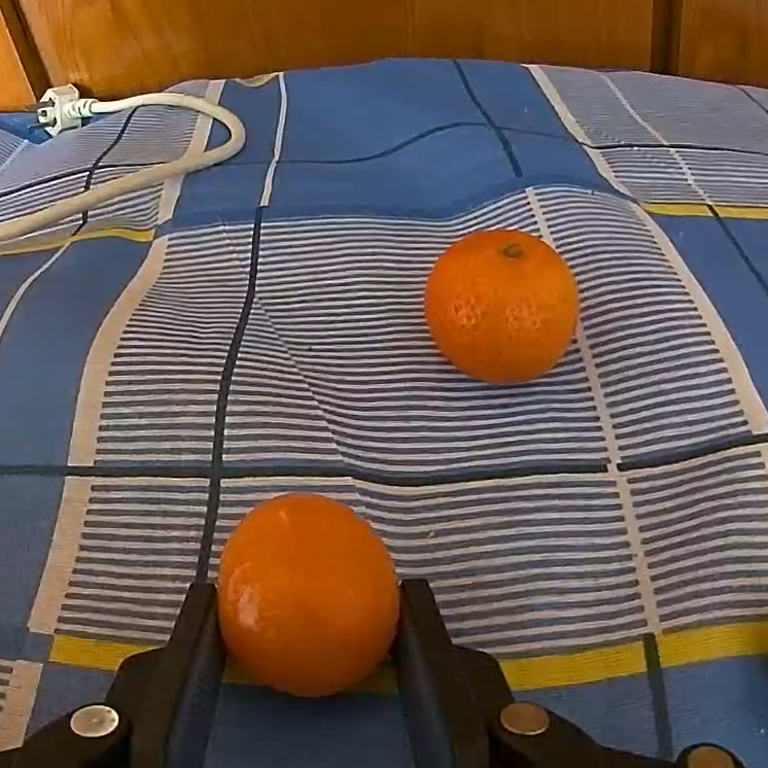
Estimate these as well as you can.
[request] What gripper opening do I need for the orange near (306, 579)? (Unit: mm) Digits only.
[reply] 31
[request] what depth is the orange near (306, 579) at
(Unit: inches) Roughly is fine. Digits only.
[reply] 4
